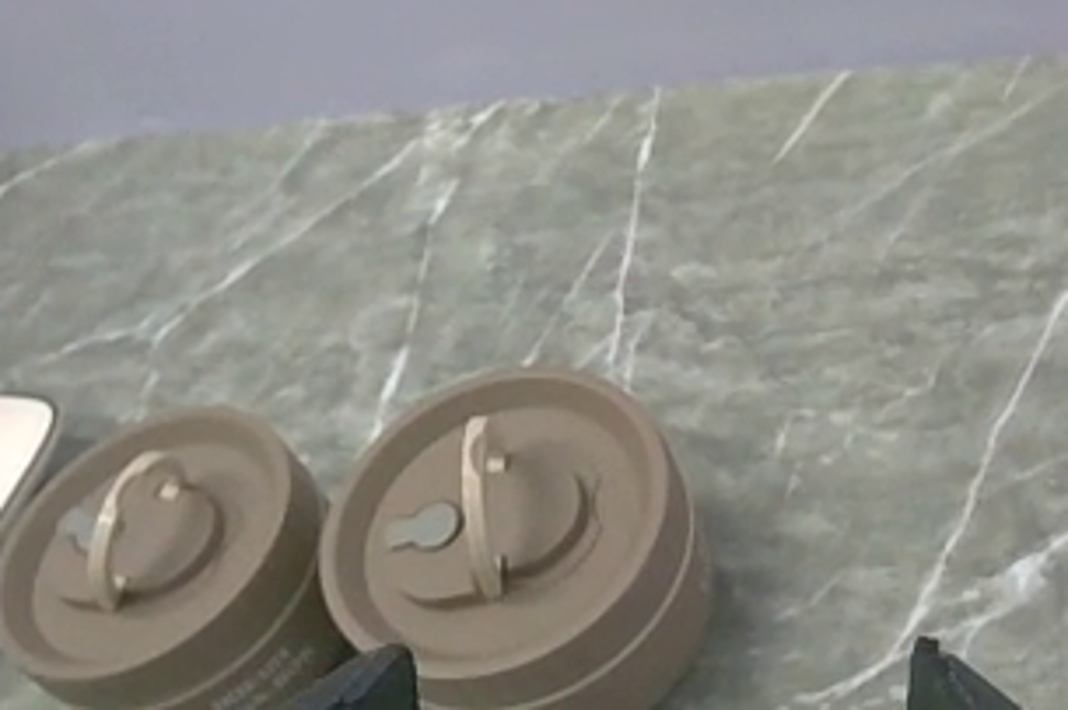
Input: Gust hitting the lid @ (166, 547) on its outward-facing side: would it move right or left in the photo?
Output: right
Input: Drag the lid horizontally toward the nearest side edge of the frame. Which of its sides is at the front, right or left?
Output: left
